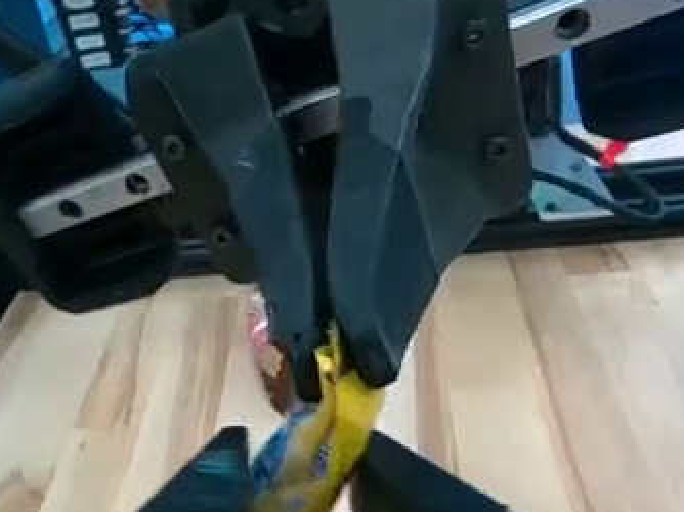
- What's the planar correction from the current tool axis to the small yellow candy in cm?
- left by 0.3 cm, up by 1.1 cm
